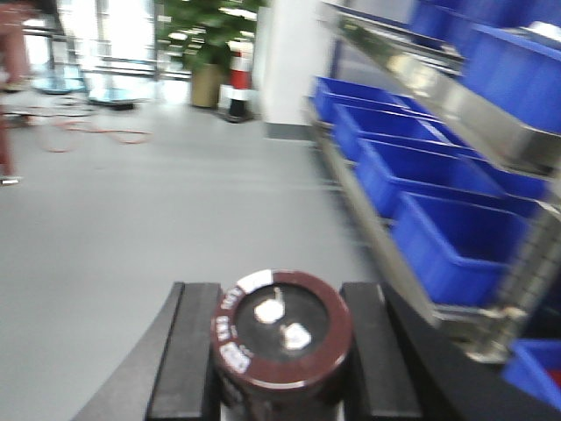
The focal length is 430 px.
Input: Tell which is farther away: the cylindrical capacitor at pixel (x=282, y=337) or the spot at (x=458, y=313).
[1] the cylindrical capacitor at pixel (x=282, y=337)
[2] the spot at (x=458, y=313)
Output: 2
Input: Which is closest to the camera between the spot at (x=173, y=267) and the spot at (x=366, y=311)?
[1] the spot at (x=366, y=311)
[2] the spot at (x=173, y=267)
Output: 1
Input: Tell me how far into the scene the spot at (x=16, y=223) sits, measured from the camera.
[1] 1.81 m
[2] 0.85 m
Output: 1
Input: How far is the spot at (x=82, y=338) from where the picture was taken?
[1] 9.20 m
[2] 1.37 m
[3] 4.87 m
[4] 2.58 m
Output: 2
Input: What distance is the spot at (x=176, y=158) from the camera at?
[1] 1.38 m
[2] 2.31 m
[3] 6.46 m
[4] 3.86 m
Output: 2
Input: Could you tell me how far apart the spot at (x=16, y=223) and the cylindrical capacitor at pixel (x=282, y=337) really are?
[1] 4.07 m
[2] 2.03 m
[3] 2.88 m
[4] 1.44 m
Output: 2
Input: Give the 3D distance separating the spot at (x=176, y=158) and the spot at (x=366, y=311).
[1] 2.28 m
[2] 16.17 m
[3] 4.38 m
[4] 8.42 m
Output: 1
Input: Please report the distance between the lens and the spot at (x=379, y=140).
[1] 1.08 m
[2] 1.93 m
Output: 2
